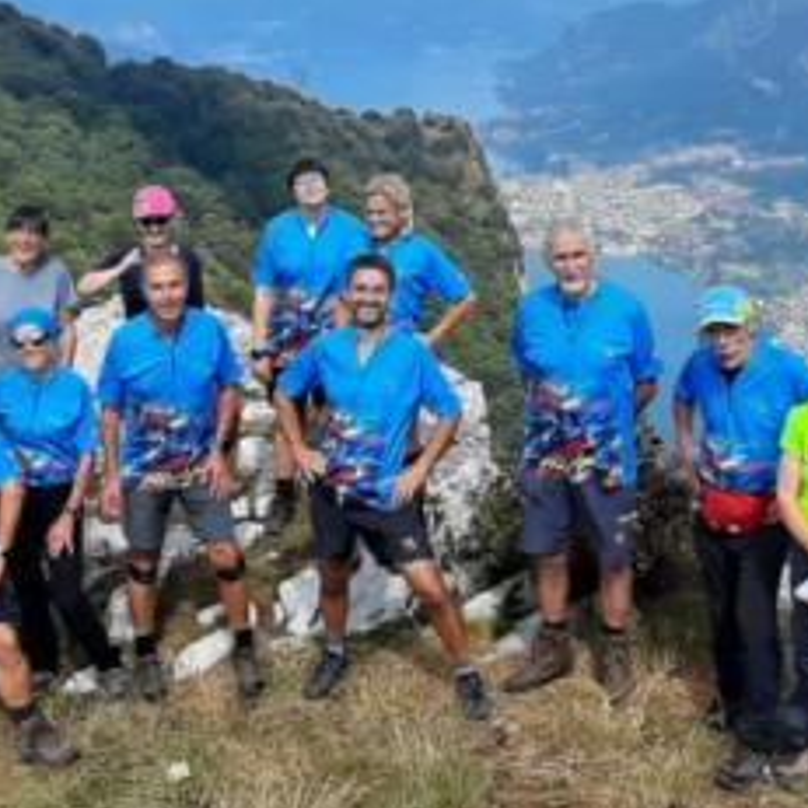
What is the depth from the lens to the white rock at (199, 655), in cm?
650.4
